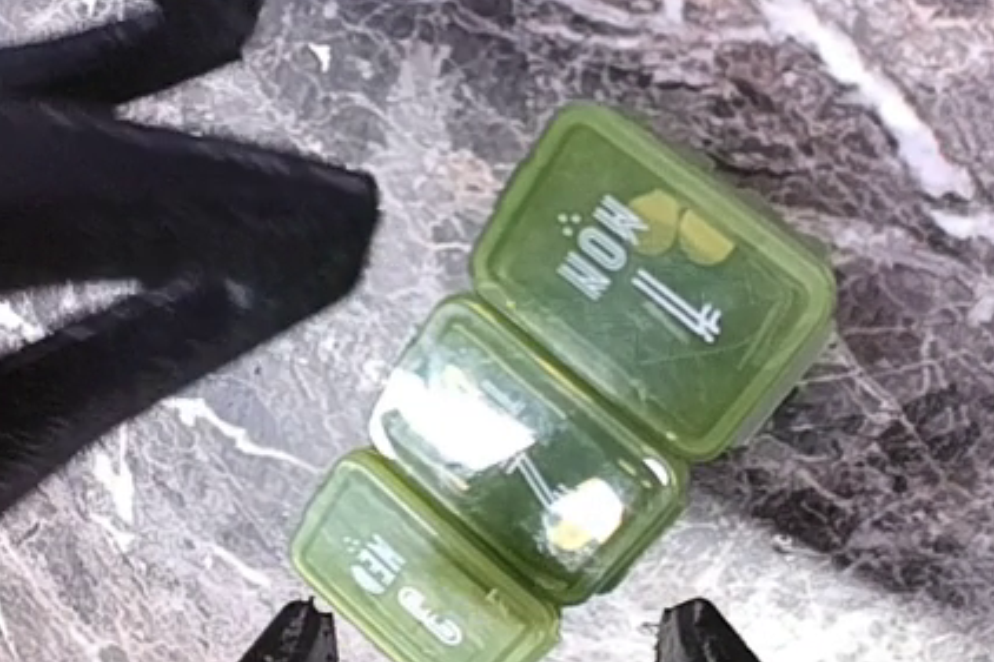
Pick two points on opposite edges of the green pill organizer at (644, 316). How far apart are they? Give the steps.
True size ≈ 4.0 cm
Edge pixels: (424, 326), (680, 511)
Size in pixels = √((680 - 424)² + (511 - 326)²) = 316 px
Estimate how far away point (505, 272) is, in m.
0.100
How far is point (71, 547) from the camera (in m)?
0.198
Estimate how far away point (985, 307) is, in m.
0.095
